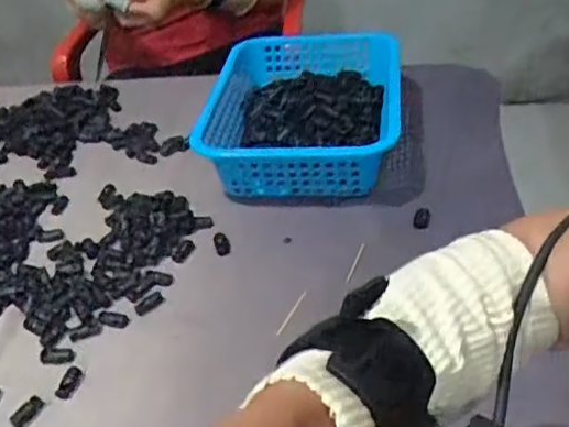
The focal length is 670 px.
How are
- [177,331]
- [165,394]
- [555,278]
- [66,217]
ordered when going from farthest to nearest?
[66,217] > [177,331] > [165,394] > [555,278]

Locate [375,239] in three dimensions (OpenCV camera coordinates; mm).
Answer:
(92, 26, 674)

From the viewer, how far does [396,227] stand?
2.267ft

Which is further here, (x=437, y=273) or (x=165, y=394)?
(x=165, y=394)

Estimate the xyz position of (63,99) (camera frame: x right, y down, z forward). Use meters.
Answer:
(-0.318, -0.164, 0.960)

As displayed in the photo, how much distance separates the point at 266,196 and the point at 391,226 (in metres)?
0.144

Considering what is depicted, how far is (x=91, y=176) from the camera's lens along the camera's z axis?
81.2cm

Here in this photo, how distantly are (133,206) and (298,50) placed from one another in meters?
0.323

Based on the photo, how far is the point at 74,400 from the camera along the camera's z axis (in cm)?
54.3

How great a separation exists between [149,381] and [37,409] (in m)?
0.090

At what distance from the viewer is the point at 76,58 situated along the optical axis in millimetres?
1170

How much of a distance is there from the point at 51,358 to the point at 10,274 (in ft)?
0.430

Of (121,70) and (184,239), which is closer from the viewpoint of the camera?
(184,239)

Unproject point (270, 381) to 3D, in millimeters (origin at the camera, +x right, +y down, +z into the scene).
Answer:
(-5, 58, 229)

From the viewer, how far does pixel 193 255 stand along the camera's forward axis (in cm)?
67.2

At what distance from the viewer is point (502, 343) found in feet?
0.933

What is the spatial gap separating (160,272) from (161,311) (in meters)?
0.052

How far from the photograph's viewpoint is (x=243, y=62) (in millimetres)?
909

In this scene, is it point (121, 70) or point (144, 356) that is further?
point (121, 70)

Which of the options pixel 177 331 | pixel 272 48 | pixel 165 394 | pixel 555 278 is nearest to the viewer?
pixel 555 278

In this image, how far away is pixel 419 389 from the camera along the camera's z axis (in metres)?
0.249

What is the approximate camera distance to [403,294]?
0.892 feet

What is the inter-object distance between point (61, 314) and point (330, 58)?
19.66 inches
